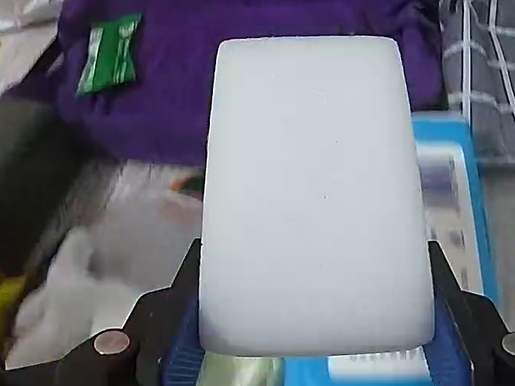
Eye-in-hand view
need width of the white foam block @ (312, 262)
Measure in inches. Approximately 2.0in
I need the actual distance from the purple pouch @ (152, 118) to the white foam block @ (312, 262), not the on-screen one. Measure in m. Approximately 0.232m
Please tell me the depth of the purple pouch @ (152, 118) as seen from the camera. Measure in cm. Approximately 30.2cm
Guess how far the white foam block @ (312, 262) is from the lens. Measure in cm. Approximately 9.9cm
